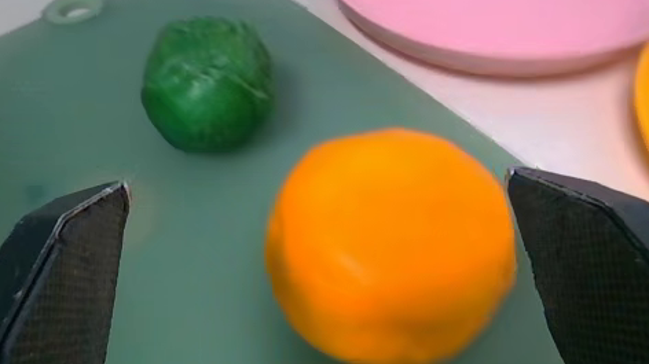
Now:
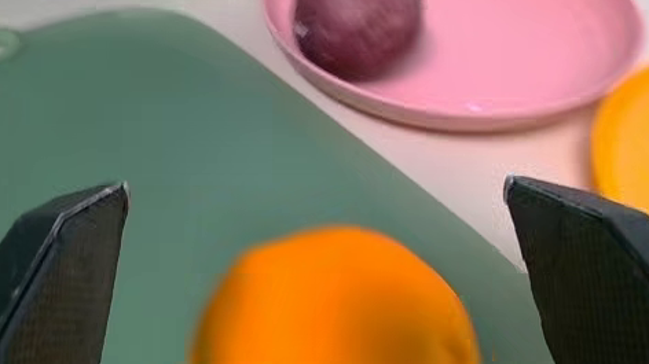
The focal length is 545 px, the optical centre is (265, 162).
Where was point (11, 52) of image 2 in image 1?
[96, 12]
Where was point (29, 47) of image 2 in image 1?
[112, 7]
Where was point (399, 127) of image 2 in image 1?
[446, 72]
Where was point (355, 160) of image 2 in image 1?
[404, 98]
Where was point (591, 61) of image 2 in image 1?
[636, 11]
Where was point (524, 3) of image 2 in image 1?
out of view
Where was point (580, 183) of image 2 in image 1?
[618, 119]
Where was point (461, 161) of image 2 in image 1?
[504, 100]
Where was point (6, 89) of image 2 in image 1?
[94, 41]
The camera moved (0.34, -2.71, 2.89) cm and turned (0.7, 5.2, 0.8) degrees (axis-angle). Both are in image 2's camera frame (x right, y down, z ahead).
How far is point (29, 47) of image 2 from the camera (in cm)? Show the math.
In image 1: (112, 7)
Lens distortion: small
Without the rotation = (112, 7) rotated by (-0.7, -5.2, -0.8) degrees = (56, 12)
Disparity in y = 12 - 47 = -35 px
Pixels from centre = 12 - 162 = -150 px
Depth = (focal length * move down - pixels from centre * move ahead) / disparity = (545 * (-2.71) - (-150) * 2.89) / (-35) = (-1476.95 - (-433.5)) / (-35) = -1043.45 / (-35) = 29.8 cm
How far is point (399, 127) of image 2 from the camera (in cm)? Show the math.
In image 1: (446, 72)
Lens distortion: small
Without the rotation = (446, 72) rotated by (-0.7, -5.2, -0.8) degrees = (391, 79)
Disparity in y = 79 - 127 = -48 px
Pixels from centre = 79 - 162 = -83 px
Depth = (focal length * move down - pixels from centre * move ahead) / disparity = (545 * (-2.71) - (-83) * 2.89) / (-48) = (-1476.95 - (-239.87)) / (-48) = -1237.08 / (-48) = 25.8 cm
